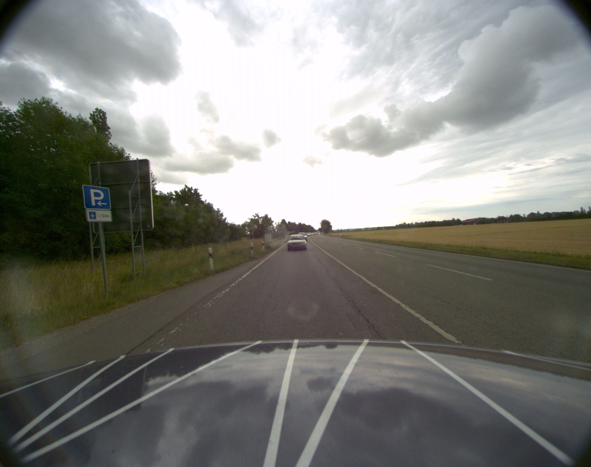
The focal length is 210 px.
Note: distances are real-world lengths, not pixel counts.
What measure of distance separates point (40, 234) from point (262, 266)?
39.6 feet

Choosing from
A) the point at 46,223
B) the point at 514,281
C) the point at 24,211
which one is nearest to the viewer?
the point at 514,281

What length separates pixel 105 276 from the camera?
779 centimetres

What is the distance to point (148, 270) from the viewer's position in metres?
8.93

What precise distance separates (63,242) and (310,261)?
14.5 meters

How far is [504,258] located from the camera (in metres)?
10.0

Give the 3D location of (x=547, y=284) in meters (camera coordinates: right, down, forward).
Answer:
(7.06, 1.37, 5.84)

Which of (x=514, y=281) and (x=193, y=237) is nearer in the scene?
(x=514, y=281)

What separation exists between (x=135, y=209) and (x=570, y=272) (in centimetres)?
1617

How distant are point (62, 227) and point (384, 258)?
18256 mm

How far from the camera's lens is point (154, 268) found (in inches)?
363

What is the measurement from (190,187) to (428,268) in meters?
45.8

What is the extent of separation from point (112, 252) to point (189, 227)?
8427 millimetres

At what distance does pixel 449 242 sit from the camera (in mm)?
19834

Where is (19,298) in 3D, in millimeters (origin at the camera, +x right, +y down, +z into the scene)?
(-7277, 1651, 5441)

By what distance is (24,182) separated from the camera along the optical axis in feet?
37.4

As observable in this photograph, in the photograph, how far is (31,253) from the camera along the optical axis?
1078 cm

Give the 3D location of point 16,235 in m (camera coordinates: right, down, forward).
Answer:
(-14.19, -0.02, 10.53)

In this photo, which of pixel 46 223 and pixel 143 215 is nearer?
pixel 143 215

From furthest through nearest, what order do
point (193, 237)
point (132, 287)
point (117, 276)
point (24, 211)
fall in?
point (193, 237) → point (24, 211) → point (117, 276) → point (132, 287)

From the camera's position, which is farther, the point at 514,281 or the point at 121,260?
the point at 121,260

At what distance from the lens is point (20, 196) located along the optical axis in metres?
11.2

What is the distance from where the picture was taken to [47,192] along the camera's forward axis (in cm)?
1190
